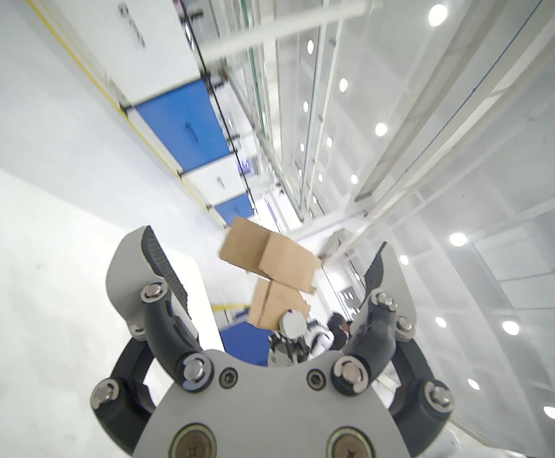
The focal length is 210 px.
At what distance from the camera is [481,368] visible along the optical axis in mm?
3821

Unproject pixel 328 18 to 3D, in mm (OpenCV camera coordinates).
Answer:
(781, -2882, 2580)

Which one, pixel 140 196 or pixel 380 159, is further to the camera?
pixel 380 159

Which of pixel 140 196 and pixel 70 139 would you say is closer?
pixel 70 139

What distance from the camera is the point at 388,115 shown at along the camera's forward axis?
11.484ft

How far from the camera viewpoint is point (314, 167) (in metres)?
6.102

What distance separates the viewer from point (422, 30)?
2.430 m

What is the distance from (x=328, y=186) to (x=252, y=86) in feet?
11.466

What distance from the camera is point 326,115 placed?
194.26 inches

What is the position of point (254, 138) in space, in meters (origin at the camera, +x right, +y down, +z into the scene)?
(-0.442, -2.839, 6.150)

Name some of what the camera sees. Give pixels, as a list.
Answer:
- carton [271,269]

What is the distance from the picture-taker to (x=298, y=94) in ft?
17.760

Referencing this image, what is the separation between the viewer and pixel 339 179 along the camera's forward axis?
5672mm

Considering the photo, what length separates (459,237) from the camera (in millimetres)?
3399

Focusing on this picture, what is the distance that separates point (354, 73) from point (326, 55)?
2.356 feet

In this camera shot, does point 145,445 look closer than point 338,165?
Yes

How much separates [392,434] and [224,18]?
18.204 ft

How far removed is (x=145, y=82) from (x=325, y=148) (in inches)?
178.30
